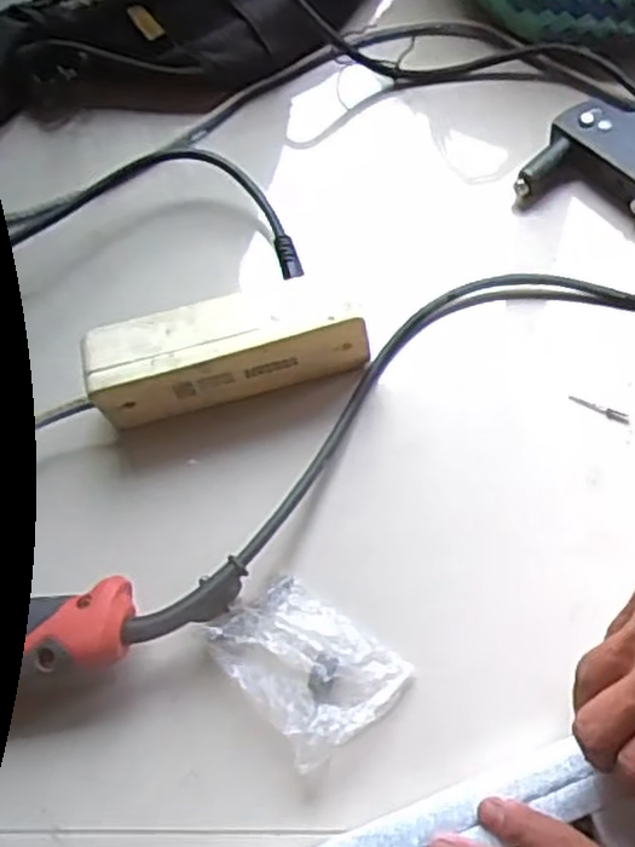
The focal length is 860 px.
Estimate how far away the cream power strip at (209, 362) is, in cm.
50.1
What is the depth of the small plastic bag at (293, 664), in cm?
44.6
